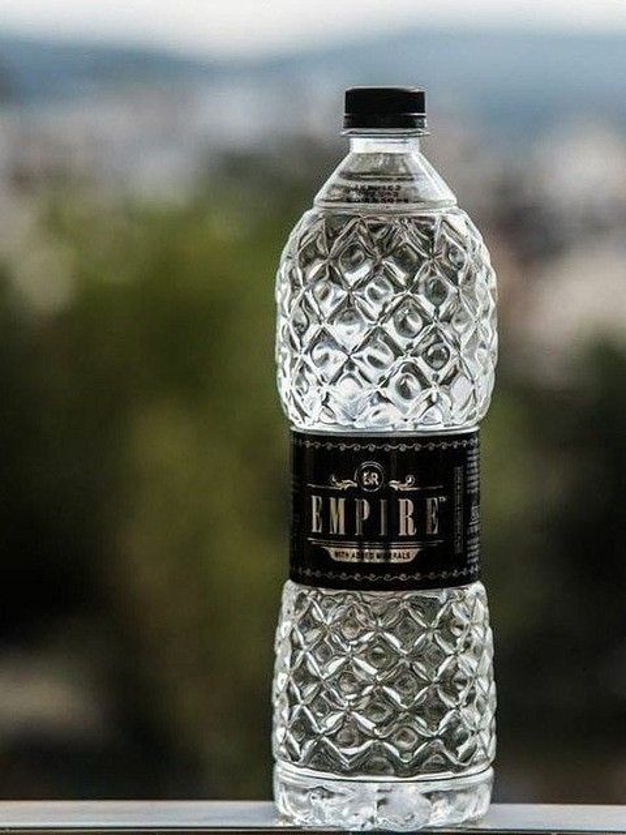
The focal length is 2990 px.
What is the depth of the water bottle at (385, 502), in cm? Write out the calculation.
Opposite edges: (385, 87), (385, 828)
Real span ≈ 27.9 cm
Span in the image = 828 − 87 = 741 px
Depth = focal length × real span / span in the image = 2990 × 27.9 / 741 = 112.6 cm
